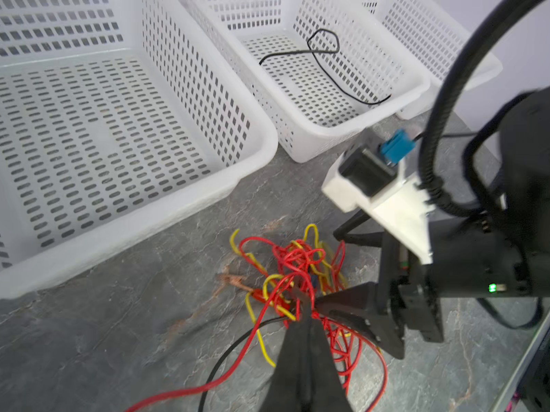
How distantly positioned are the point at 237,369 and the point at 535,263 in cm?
24.1

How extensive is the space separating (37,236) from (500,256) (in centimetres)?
37.8

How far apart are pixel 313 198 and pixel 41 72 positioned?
1.233ft

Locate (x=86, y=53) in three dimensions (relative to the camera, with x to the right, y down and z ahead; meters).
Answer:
(-0.256, -0.197, 0.347)

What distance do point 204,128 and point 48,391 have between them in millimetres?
264

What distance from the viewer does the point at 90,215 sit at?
25.9 centimetres

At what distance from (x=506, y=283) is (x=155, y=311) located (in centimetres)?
28.2

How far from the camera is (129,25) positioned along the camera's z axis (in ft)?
1.15

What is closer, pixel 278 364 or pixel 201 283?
pixel 278 364

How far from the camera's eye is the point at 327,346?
7.8 cm

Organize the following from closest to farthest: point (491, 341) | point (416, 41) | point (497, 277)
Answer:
point (497, 277)
point (491, 341)
point (416, 41)

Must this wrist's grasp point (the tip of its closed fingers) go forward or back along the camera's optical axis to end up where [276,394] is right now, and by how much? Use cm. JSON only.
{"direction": "back", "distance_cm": 3.3}

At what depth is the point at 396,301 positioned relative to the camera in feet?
0.50

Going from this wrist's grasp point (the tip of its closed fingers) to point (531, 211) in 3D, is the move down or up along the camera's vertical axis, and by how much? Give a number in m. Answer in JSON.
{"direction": "up", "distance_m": 0.047}

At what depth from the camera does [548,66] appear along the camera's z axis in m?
0.39

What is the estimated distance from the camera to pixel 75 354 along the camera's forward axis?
215mm

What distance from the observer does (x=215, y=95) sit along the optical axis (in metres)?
0.27

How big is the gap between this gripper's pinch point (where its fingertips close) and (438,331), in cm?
12.4

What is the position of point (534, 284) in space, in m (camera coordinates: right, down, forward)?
(0.153, 0.044, 0.122)

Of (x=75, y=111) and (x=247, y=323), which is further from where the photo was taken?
(x=75, y=111)

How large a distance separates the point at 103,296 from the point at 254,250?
14.4 centimetres

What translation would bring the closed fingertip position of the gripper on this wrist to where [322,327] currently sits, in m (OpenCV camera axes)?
(0.008, -0.006, -0.007)

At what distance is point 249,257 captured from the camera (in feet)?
0.89

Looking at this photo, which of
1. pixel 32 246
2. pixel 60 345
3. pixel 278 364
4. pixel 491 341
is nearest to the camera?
pixel 278 364

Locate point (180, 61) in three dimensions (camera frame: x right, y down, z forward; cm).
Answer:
(-11.5, -16.7, 30.0)

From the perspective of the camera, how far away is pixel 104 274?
0.24 meters
